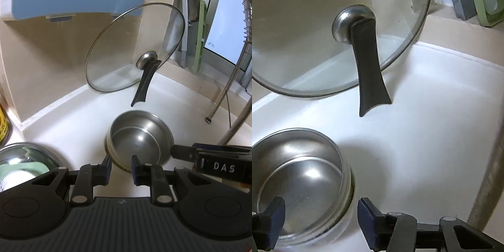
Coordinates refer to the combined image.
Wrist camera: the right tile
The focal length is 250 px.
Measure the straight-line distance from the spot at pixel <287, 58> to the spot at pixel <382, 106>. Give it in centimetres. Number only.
18
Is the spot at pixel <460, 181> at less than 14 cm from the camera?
no
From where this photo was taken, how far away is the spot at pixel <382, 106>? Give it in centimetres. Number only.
43
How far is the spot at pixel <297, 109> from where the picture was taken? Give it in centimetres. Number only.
44
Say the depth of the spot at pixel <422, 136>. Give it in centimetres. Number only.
37
